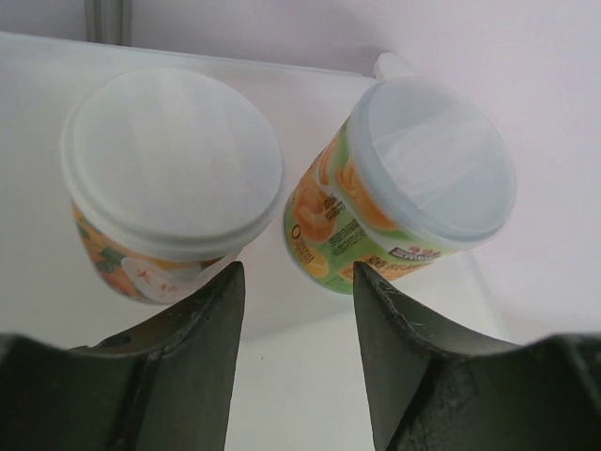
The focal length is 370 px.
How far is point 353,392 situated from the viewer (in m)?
0.177

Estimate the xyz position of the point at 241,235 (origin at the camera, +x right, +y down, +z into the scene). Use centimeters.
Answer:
(-1.8, 0.3, 10.6)

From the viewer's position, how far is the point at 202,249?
10.1cm

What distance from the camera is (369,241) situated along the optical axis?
14.6cm

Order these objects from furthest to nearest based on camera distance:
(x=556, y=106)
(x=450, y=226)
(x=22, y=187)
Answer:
(x=556, y=106) > (x=22, y=187) > (x=450, y=226)

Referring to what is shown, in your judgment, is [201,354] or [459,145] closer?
[201,354]

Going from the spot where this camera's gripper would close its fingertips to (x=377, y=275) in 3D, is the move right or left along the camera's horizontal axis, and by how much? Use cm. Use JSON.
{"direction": "right", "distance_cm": 2.7}

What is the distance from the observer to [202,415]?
0.284 ft

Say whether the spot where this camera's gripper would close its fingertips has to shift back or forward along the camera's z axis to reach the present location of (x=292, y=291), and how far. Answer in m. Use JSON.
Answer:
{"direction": "forward", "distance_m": 0.037}

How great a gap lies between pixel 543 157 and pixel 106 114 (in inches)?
12.35

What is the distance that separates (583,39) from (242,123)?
24.0 cm

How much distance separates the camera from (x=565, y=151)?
0.281 metres

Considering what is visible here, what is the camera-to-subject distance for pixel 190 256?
0.103 m

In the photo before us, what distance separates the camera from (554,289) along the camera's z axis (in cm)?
38.3

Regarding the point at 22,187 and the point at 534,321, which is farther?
the point at 534,321

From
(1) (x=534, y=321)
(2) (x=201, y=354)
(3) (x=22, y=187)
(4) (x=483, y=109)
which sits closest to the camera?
(2) (x=201, y=354)

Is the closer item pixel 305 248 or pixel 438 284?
pixel 305 248

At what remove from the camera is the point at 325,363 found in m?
0.178

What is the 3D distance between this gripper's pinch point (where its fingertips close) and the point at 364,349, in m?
0.042

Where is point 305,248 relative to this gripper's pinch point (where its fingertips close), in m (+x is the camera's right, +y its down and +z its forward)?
(0.003, -0.008, 0.031)

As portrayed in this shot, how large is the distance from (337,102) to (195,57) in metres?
0.096

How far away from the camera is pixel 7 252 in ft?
0.467

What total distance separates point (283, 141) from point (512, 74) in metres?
0.178

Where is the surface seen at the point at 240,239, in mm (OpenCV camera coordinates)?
(-18, 4, 107)

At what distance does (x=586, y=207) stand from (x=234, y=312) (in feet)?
1.050

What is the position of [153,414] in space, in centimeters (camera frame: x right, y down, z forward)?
(-2.5, 3.1, 6.0)

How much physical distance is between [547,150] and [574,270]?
14.2 centimetres
